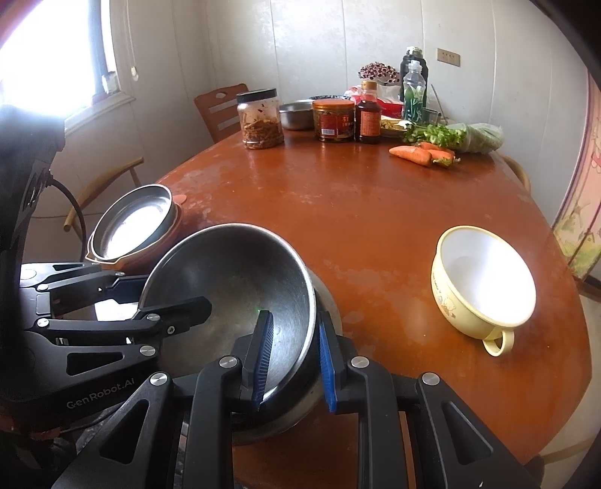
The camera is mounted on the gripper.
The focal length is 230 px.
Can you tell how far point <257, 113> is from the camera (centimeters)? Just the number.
42.9

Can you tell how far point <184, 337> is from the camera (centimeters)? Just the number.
14.6

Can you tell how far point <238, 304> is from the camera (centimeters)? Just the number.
16.0

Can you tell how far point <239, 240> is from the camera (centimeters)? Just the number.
15.4

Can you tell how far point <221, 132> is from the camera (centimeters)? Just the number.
108.2

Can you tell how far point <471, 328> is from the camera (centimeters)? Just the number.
13.5

